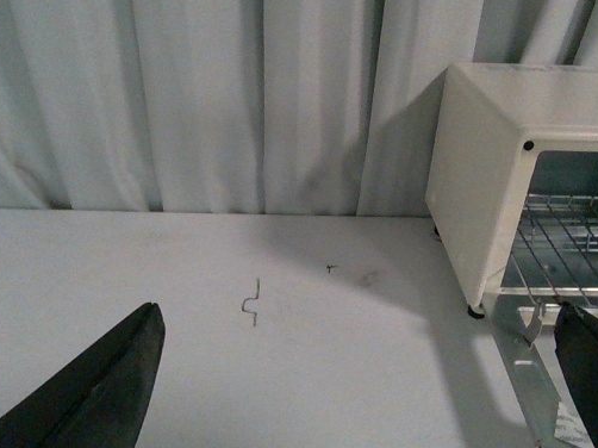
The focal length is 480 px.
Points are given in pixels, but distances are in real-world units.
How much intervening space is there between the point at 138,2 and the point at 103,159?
194 mm

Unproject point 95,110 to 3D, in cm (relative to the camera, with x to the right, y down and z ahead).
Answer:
(-22.7, -12.7, 52.8)

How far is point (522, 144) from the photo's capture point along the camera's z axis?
341 millimetres

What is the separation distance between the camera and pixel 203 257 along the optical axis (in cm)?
54.5

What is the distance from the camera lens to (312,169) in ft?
1.888

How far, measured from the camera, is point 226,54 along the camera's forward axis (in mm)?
496

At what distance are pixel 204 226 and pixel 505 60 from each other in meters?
0.400

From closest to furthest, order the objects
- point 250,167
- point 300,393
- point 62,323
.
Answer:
point 300,393 < point 62,323 < point 250,167

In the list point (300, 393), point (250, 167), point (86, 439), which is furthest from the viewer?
point (250, 167)

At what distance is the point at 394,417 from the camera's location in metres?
0.374

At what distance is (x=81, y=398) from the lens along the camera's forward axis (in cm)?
7.2

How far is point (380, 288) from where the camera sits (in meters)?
0.500

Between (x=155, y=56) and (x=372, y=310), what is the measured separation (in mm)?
344

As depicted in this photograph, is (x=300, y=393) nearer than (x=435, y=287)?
Yes

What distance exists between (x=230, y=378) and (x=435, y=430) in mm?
169

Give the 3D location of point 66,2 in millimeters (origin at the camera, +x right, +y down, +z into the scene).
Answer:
(-229, -218, 460)

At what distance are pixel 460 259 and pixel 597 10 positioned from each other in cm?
29.2

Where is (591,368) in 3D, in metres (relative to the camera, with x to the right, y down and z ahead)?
(0.054, 0.027, 0.087)

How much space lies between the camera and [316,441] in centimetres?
35.6

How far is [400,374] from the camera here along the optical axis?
0.407m

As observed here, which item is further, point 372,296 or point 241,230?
point 241,230

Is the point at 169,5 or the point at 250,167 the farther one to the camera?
the point at 250,167

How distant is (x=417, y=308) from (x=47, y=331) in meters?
0.355
